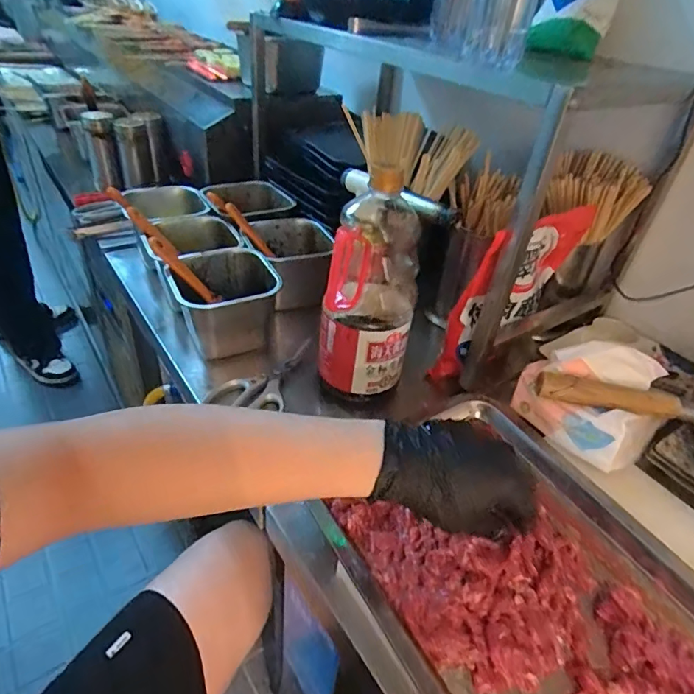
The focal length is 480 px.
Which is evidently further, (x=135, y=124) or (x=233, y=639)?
(x=135, y=124)

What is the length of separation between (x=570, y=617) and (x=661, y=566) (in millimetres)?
114

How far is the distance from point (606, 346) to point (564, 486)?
0.156 meters

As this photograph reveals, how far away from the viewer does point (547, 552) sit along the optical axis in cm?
41.1

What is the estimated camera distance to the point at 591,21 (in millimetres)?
582

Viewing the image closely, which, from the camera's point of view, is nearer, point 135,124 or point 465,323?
point 465,323

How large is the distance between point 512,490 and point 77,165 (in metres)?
1.320

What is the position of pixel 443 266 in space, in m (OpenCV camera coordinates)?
(0.145, -0.122, 0.730)

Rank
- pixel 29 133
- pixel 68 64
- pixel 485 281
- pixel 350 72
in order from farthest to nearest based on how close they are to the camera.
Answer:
pixel 68 64 → pixel 29 133 → pixel 350 72 → pixel 485 281

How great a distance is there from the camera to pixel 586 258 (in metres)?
0.694

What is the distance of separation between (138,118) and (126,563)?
3.328ft

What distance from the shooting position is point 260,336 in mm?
675

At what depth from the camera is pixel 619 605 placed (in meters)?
0.398

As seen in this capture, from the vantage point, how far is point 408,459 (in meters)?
0.350

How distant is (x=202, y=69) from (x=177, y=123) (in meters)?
0.123

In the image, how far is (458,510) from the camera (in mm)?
356

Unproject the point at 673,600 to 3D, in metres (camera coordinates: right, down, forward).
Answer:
(0.279, 0.218, 0.415)

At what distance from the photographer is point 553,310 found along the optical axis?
26.54 inches

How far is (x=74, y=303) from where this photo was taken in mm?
1839

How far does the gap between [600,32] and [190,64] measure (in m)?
0.826

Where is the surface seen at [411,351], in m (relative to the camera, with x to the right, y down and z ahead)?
(0.114, 0.008, 0.853)

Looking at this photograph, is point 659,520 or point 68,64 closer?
point 659,520

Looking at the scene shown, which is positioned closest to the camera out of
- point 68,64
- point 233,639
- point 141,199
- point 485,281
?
point 485,281
